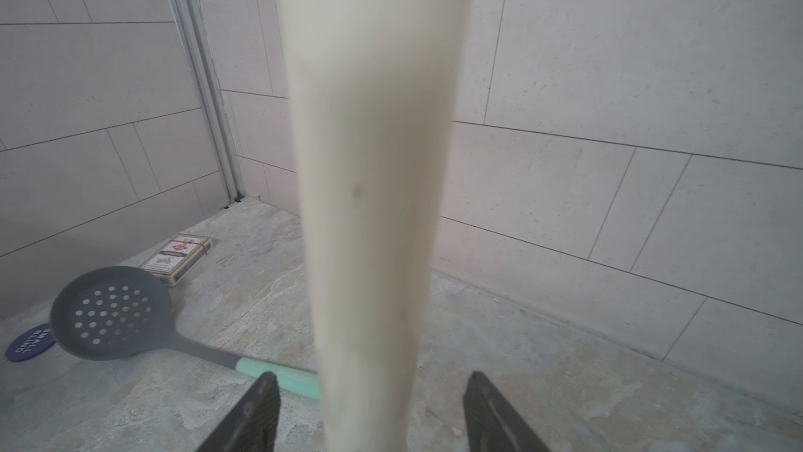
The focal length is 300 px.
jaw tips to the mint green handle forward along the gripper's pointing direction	13.7 centimetres.
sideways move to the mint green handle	Left 7.3 centimetres.
